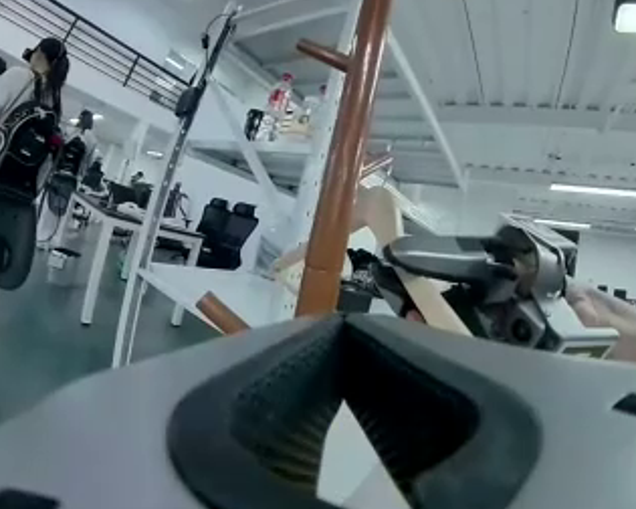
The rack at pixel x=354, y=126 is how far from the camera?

0.25 m

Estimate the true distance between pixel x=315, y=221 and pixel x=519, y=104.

3.22 m

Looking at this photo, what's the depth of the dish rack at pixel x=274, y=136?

can't see any dish rack

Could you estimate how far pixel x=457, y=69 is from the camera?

2.15 m

